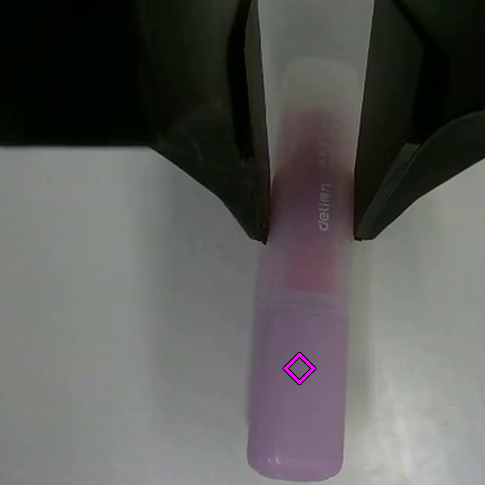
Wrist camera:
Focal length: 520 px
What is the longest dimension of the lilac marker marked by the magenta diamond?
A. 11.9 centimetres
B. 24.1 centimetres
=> A. 11.9 centimetres
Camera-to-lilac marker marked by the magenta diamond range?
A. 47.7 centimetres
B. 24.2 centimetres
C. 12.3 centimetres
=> C. 12.3 centimetres
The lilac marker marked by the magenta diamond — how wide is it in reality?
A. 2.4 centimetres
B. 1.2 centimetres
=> A. 2.4 centimetres
